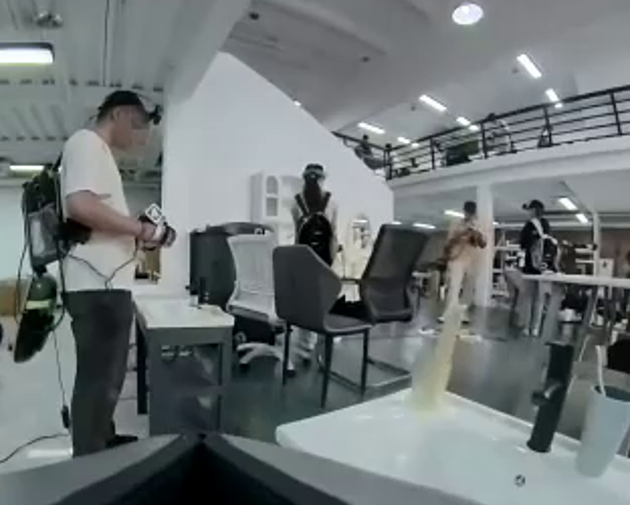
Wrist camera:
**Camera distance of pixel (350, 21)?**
About 578.3 cm.

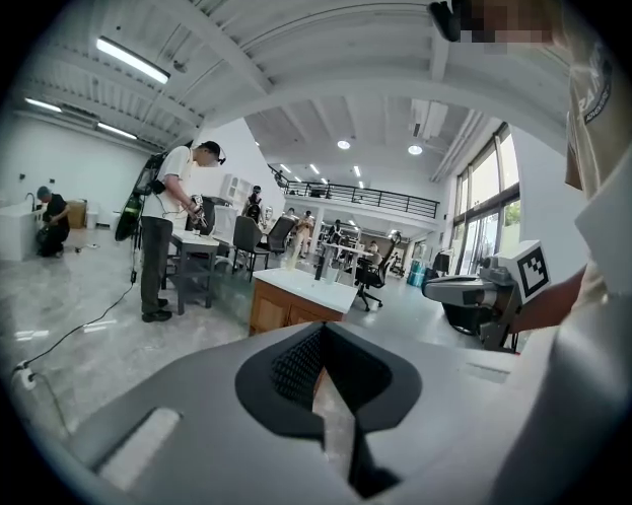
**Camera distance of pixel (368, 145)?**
About 572.6 cm.

